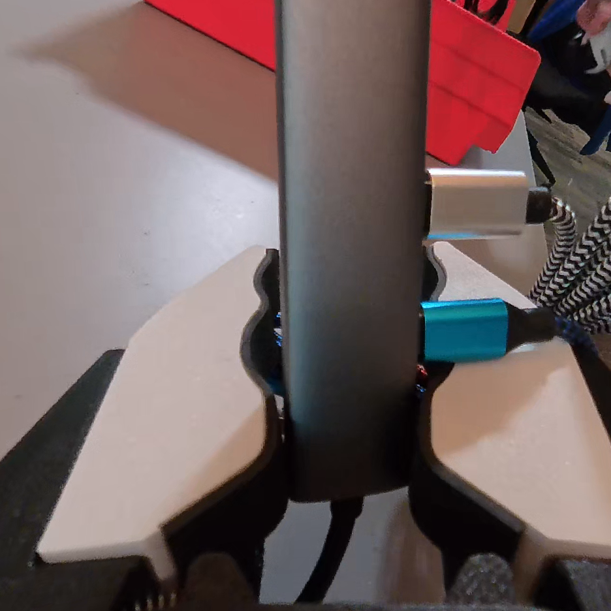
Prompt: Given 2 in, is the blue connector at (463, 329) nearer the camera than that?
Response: no

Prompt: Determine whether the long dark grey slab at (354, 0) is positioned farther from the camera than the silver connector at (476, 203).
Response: no

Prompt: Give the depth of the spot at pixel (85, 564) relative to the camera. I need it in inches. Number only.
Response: 2.6

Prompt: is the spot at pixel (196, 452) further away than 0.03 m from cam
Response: yes

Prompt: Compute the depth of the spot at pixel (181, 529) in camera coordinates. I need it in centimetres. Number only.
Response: 6.7

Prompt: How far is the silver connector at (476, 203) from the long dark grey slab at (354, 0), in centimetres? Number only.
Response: 4.0

